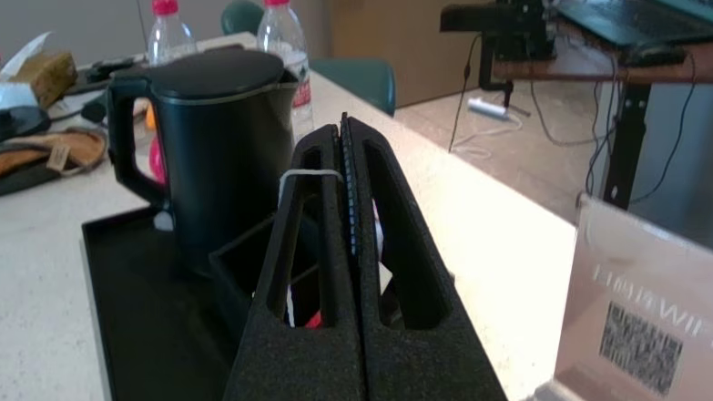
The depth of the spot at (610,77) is 110.3 centimeters.
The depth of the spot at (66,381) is 46.1 centimeters.
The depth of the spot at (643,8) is 132.6 centimeters.
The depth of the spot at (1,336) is 50.3 centimeters.
